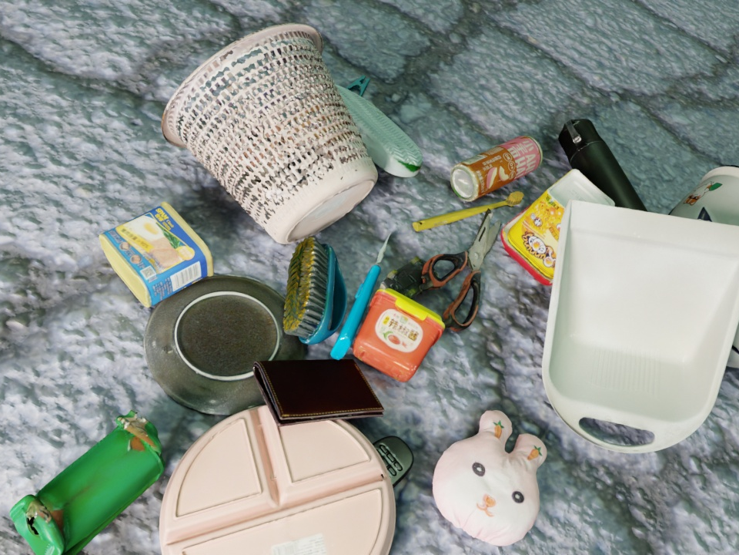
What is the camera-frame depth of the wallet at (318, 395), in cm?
76.1
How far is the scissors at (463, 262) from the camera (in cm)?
93.7
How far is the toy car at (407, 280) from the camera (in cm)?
89.7
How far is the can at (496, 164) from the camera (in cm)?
104.0
